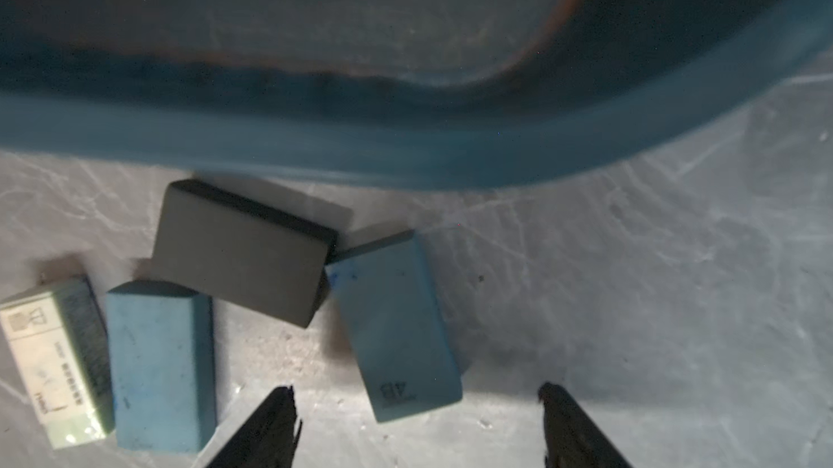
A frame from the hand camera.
Is the blue rectangular rubber eraser near (393, 324) more than 1.4 centimeters wide? True or false?
Answer:
true
Which horizontal direction in the frame leads the blue rectangular rubber eraser near (393, 324) to the dark grey eraser near (240, 254)?
Answer:
left
Is a gripper opening of 1 centimeter too small to fit around the dark grey eraser near (240, 254)? True or false?
Answer:
true
